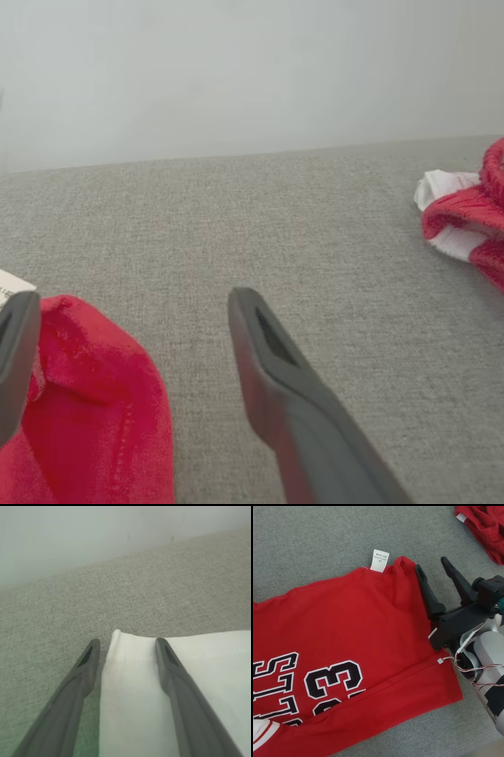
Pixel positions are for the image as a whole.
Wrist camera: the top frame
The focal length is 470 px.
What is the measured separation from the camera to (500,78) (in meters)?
0.47

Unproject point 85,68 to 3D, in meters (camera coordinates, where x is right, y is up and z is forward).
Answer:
(-0.146, 0.162, 0.408)

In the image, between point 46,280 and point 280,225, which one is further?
point 280,225

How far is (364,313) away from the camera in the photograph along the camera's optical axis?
7.38 inches

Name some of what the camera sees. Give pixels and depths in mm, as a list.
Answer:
- pale wall (113, 36): 398 mm

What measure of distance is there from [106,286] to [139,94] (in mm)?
287

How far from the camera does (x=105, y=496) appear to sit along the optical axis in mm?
117

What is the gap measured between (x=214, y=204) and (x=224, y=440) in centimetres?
14.0

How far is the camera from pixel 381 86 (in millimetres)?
458

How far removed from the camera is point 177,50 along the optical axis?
0.41 metres

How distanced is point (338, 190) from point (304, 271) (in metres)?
0.08

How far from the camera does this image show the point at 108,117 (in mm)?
435

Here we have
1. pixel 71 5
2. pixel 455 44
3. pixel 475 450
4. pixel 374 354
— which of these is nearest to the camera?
pixel 475 450

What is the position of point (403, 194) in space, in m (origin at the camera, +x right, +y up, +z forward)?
(0.075, 0.029, 0.264)

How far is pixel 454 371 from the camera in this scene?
170 mm

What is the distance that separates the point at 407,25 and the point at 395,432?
37.8cm

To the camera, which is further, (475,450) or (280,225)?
(280,225)

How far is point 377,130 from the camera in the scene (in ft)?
1.58
